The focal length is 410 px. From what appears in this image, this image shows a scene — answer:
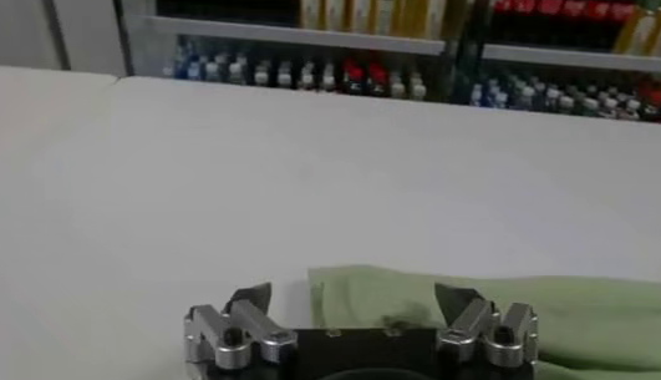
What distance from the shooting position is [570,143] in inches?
20.47

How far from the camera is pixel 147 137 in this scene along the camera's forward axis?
1.475 feet

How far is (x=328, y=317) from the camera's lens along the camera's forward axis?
0.272 meters

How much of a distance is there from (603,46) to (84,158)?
4.732 feet

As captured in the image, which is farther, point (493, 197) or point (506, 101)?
point (506, 101)

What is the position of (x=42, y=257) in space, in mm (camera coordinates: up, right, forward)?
(-49, -209, 295)

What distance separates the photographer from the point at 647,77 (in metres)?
1.456

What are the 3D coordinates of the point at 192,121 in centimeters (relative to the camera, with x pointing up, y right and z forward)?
(8.1, -16.4, 48.8)

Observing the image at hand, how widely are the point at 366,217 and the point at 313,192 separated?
0.191 feet

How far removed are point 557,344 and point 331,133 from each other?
31.6 cm

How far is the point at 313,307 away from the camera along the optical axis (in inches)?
10.94

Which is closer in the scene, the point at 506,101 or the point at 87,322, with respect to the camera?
the point at 87,322

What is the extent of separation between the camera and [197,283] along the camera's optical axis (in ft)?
0.940

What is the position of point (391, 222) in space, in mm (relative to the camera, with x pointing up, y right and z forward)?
(-28, 53, 362)

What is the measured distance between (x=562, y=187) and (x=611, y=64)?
1090 mm

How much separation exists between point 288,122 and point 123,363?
333mm

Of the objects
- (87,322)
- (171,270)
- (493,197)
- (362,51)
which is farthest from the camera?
(362,51)

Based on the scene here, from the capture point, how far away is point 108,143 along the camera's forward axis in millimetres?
431

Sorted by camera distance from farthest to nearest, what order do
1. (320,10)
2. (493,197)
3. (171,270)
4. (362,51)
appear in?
(362,51)
(320,10)
(493,197)
(171,270)

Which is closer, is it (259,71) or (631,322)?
(631,322)

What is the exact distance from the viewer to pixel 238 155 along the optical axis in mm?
433

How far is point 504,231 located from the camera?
1.190ft

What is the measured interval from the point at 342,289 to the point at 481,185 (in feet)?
0.698
